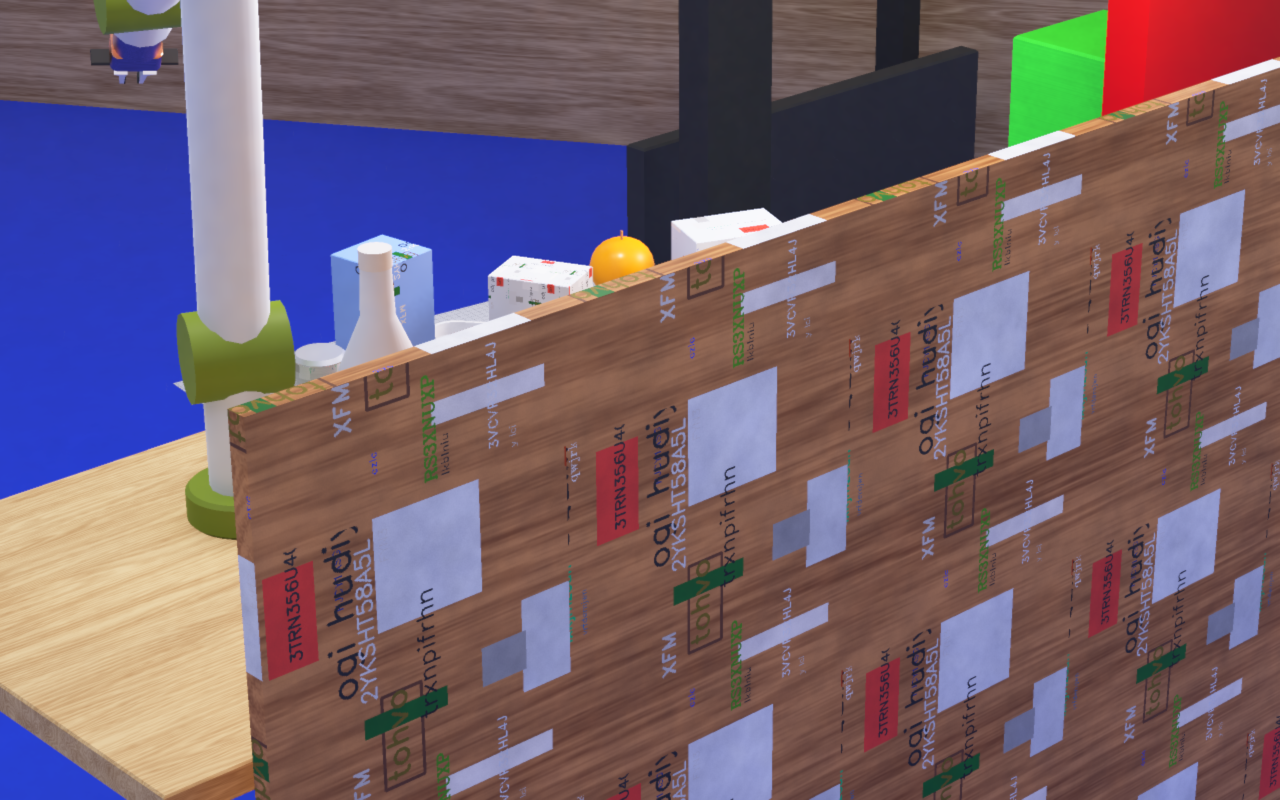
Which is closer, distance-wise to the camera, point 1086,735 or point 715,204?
point 1086,735

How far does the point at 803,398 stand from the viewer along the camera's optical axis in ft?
7.701

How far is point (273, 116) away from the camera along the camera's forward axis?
5.907 meters

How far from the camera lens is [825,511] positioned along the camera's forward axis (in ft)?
7.909

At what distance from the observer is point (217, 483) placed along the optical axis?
2.641 m

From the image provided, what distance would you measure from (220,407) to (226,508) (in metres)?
0.095

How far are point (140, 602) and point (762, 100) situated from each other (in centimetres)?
206.3

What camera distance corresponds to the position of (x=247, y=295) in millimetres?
2554

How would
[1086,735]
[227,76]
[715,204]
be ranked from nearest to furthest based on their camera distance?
[227,76]
[1086,735]
[715,204]

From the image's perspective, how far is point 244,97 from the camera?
2.462m

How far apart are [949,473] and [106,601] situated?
760 mm

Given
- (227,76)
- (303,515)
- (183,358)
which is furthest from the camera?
(183,358)

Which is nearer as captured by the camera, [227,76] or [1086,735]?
[227,76]

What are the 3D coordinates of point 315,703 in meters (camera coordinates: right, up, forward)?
(-0.238, -0.222, 2.071)

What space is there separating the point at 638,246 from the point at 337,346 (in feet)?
1.801

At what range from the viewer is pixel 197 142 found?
8.147 feet

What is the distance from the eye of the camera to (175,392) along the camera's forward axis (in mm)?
4594

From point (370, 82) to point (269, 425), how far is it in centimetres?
392.8

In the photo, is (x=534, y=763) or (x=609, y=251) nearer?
(x=534, y=763)

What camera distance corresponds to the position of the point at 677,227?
3188 mm

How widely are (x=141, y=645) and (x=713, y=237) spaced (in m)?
0.959

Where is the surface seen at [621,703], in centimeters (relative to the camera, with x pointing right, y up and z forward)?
(-1.5, -24.7, 230.3)

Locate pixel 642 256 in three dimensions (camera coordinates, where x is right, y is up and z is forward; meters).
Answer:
(0.003, 0.160, 3.157)
